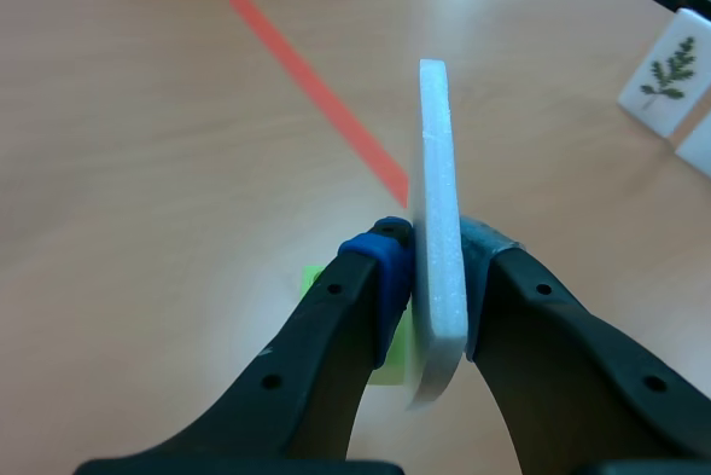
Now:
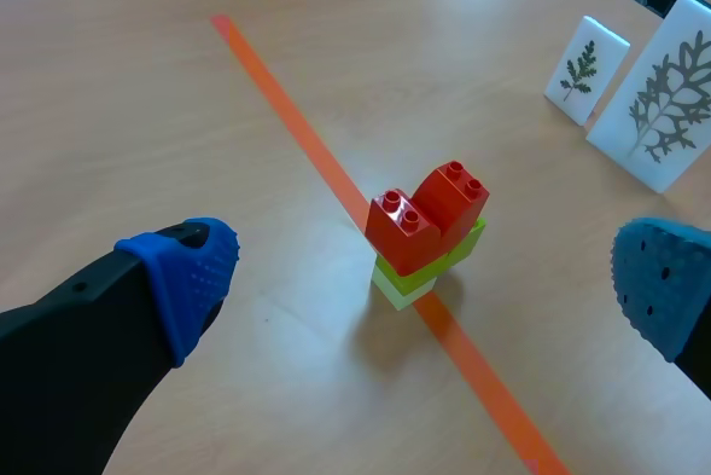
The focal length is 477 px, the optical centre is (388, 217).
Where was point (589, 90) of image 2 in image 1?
[682, 95]
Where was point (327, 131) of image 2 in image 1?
[381, 131]
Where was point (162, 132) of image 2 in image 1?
[164, 123]
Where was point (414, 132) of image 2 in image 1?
[486, 137]
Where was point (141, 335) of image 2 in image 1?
on the gripper
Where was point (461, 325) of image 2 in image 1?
hidden
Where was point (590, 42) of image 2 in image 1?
[688, 39]
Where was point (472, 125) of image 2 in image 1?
[551, 131]
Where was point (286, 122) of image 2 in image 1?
[328, 118]
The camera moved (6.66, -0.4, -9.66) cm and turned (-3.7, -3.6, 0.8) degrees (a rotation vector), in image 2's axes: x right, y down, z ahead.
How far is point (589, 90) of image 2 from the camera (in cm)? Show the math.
Same point in image 1: (682, 95)
Lens distortion: small
Corrected for the turn = (682, 95) rotated by (3.7, 3.6, -0.8) degrees = (729, 51)
Shift in x = 729 - 589 = 140 px
Pixels from centre = 729 - 388 = 341 px
Depth = (focal length * move right - pixels from centre * move ahead) / shift = (477 * 6.66 - 341 * (-9.66)) / 140 = (3176.82 - (-3294.06)) / 140 = 6470.88 / 140 = 46.2 cm
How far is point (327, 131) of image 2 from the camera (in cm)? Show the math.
Same point in image 1: (381, 131)
Lens distortion: small
Corrected for the turn = (381, 131) rotated by (3.7, 3.6, -0.8) degrees = (410, 99)
Shift in x = 410 - 327 = 83 px
Pixels from centre = 410 - 388 = 22 px
Depth = (focal length * move right - pixels from centre * move ahead) / shift = (477 * 6.66 - 22 * (-9.66)) / 83 = (3176.82 - (-212.52)) / 83 = 3389.34 / 83 = 40.8 cm
